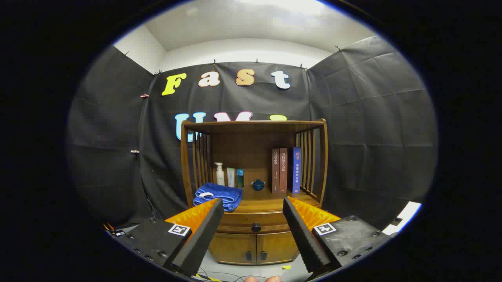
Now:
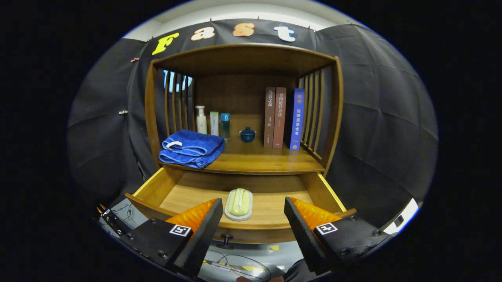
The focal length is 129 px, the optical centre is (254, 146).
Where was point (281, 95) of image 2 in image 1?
[283, 154]
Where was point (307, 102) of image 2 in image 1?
[303, 155]
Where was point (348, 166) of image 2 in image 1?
[344, 196]
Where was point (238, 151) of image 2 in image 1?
[253, 197]
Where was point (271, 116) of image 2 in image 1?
[277, 171]
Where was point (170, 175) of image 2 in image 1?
hidden
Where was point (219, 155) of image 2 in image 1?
[240, 201]
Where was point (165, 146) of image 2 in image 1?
[198, 195]
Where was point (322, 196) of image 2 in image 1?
hidden
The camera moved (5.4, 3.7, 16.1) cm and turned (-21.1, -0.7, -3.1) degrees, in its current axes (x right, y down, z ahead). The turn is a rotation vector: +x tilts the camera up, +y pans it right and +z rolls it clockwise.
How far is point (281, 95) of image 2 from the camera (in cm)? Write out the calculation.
Match in image 1: (283, 154)
Lens distortion: too large to triangulate
Estimated depth ≈ 42.5 cm
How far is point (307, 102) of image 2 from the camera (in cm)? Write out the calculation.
Match in image 1: (303, 155)
Lens distortion: too large to triangulate
Estimated depth ≈ 46.1 cm
